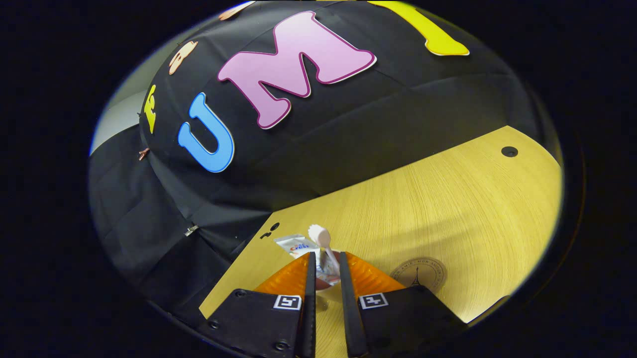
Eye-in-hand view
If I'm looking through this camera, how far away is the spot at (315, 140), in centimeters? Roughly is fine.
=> Approximately 43 cm
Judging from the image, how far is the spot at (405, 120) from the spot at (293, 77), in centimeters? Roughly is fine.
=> Approximately 30 cm
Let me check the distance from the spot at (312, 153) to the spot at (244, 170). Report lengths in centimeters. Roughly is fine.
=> Approximately 29 cm
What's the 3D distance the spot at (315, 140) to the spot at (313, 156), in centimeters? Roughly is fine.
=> Approximately 6 cm
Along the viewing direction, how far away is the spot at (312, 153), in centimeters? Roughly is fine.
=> Approximately 46 cm
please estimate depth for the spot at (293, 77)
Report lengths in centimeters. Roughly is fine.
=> Approximately 31 cm
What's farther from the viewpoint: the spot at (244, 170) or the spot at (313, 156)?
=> The spot at (244, 170)
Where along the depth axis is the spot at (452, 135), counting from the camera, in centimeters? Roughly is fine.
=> Approximately 31 cm
